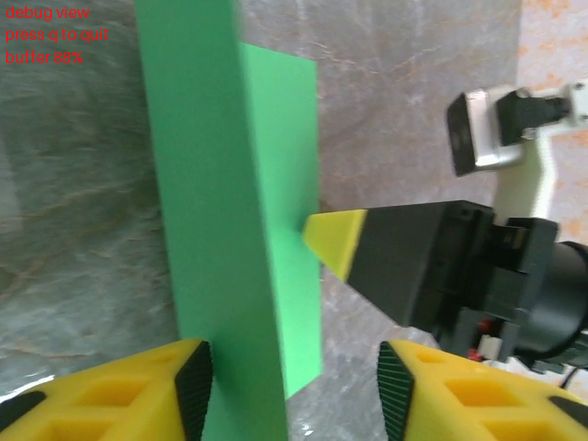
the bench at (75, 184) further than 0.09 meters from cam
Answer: yes
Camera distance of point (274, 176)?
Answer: approx. 0.181 meters
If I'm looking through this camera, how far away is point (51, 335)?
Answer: approx. 0.117 meters
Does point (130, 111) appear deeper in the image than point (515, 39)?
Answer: no
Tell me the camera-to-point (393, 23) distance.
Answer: approx. 0.257 meters
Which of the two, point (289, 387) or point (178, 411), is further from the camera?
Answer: point (289, 387)
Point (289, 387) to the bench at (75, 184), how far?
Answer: approx. 0.160 meters
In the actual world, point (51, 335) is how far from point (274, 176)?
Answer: approx. 0.113 meters
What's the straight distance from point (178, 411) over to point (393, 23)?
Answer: approx. 0.276 meters
